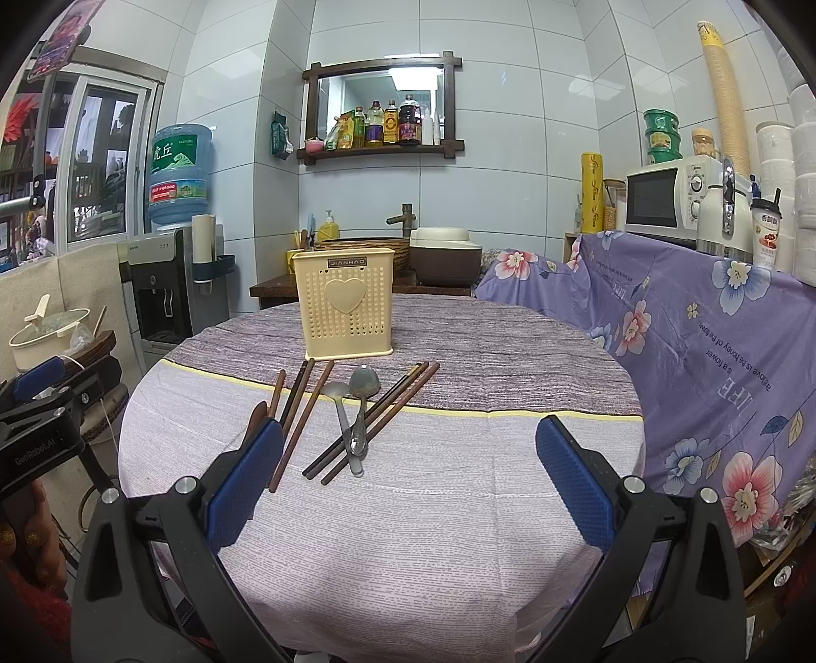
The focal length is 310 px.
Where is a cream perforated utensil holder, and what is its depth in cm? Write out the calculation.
Location: (344, 288)
Endpoints: (300, 306), (391, 301)
Size in the image = √((391 - 300)² + (306 - 301)²) = 91 px
Real size ≈ 13.0 cm
Depth = focal length · real size / size in the image = 310 · 13.0 / 91 = 44.3 cm
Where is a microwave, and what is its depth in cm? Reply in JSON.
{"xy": [656, 217], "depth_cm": 71.7}
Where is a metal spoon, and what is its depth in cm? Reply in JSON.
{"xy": [335, 390], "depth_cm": 36.4}
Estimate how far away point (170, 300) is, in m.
0.878
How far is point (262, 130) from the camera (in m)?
0.960
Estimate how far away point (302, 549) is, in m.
0.160
